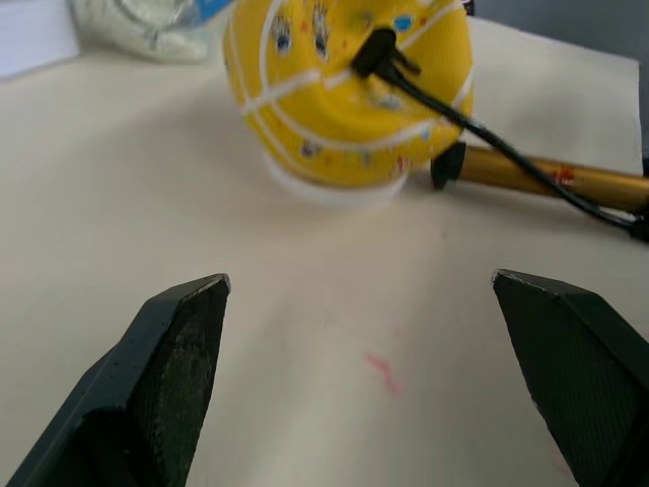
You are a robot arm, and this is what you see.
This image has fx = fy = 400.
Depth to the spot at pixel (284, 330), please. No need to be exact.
Looks like 20 centimeters.
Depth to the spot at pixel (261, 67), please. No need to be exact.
Looks like 20 centimeters.
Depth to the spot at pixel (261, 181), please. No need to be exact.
Looks like 29 centimeters.
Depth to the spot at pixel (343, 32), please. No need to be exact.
Looks like 24 centimeters.
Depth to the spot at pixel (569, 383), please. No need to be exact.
Looks like 7 centimeters.
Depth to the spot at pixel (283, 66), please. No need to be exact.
Looks like 19 centimeters.
